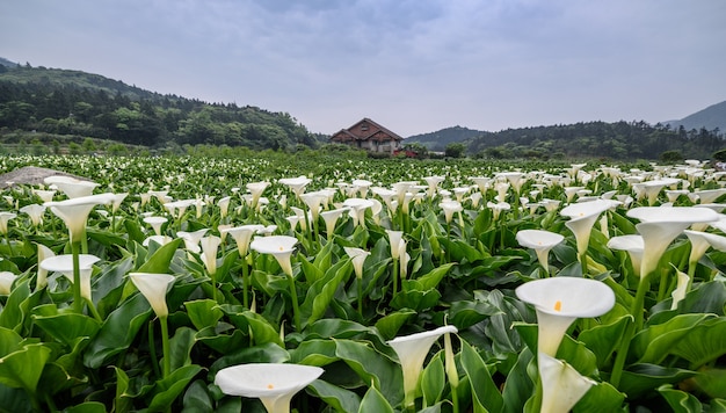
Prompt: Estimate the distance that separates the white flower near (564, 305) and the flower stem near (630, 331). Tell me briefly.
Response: Best guess: 0.103 m.

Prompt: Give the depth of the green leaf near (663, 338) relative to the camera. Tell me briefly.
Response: Roughly 0.604 m from the viewpoint.

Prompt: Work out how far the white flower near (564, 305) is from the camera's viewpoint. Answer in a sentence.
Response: The depth is 0.584 m.

